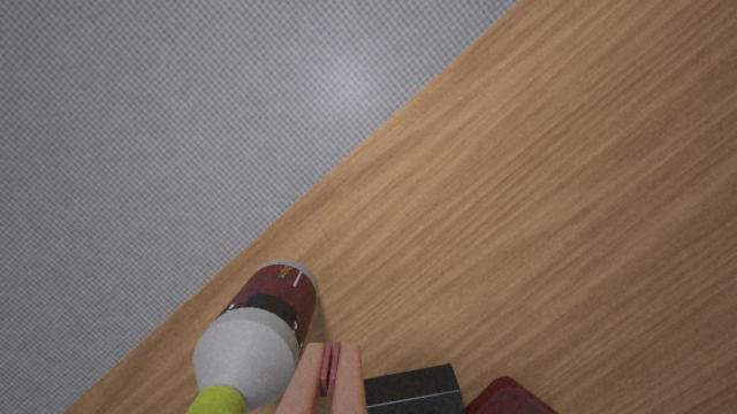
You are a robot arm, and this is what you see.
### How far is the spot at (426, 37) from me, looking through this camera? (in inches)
Approx. 44.1 in.

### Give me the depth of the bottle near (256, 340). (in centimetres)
Approx. 21.2 cm.

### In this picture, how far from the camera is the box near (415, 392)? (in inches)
Approx. 12.8 in.

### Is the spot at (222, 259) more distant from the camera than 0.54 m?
Yep.

